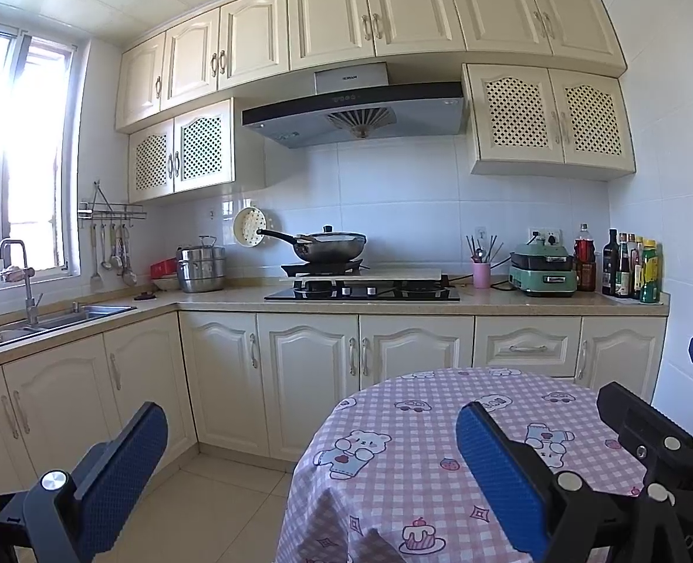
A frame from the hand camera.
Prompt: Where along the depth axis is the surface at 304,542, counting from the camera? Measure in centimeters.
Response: 45.5 cm.

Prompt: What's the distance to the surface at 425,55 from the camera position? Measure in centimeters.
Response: 124.3 cm.

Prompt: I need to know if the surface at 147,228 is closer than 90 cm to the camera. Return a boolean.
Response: False

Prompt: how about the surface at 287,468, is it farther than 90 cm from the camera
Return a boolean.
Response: True

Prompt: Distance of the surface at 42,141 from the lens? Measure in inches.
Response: 52.2 in.

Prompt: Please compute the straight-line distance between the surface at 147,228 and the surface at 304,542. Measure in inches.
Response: 80.2 in.

